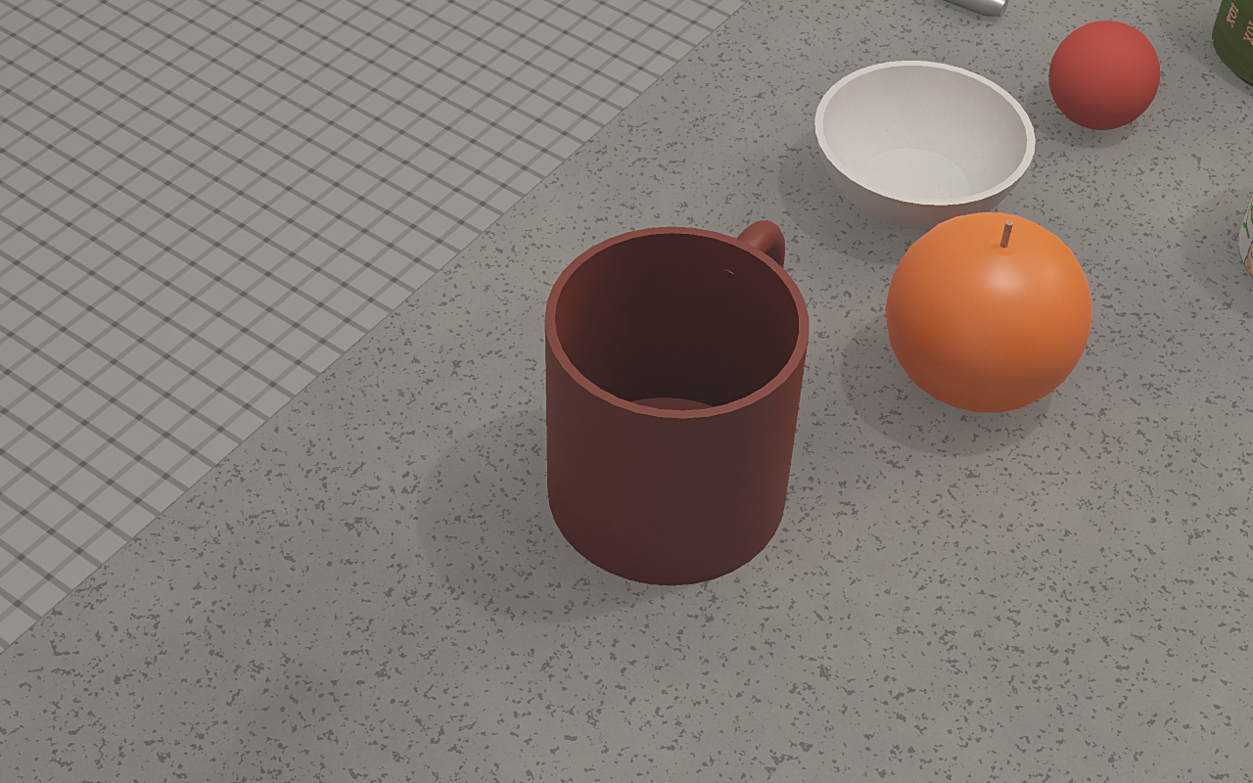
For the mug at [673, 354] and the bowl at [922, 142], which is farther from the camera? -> The bowl.
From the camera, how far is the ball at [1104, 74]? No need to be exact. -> 0.72 metres.
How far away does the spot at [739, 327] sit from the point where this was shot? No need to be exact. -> 0.61 metres.
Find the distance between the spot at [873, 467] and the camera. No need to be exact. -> 0.63 metres.
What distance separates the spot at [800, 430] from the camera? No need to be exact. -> 0.64 metres.
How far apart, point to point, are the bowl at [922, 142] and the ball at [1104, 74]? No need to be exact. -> 0.07 metres.
